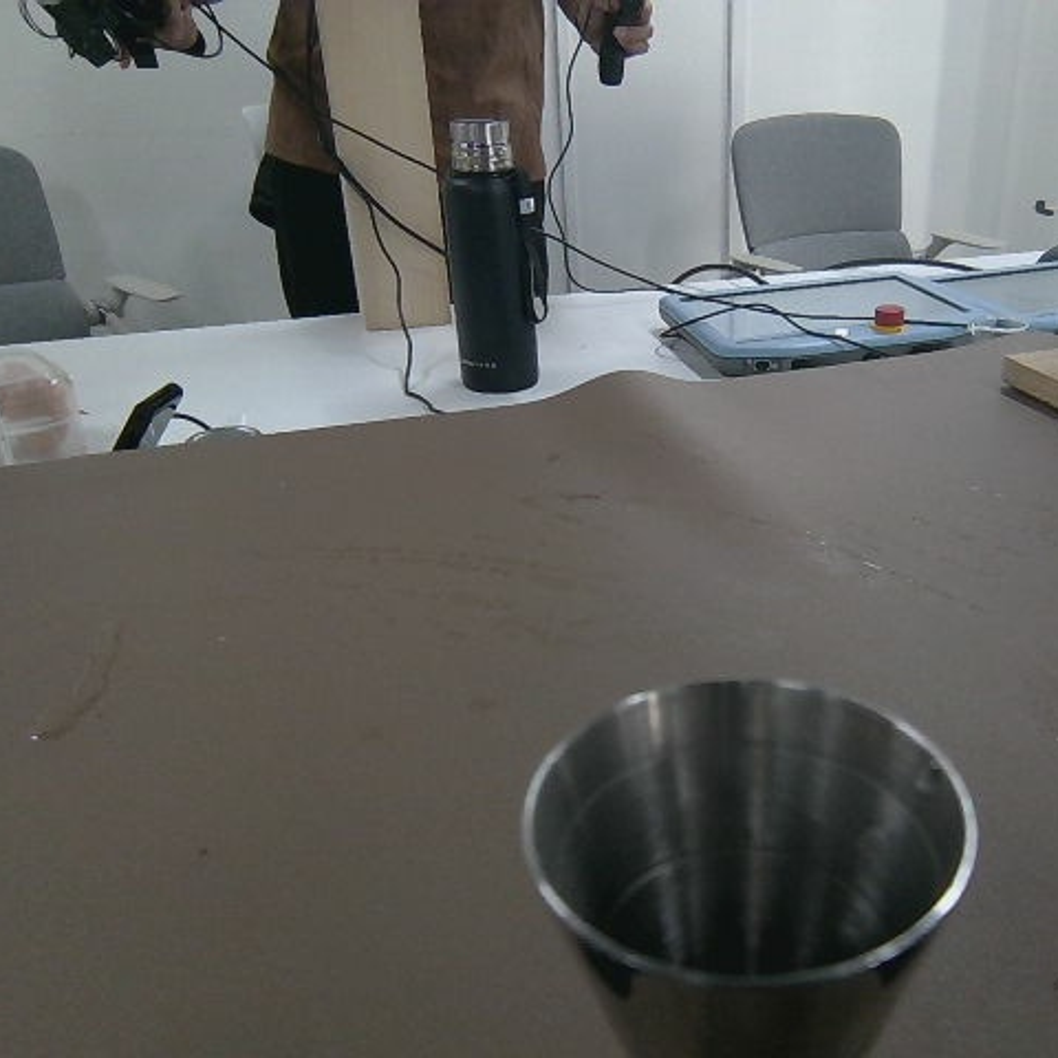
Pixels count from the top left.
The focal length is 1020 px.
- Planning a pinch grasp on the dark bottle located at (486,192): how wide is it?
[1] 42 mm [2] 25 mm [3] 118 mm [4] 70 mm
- 4
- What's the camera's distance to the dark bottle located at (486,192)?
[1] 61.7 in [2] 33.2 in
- 2
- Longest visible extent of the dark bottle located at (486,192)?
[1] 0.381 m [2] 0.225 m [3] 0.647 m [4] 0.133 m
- 2
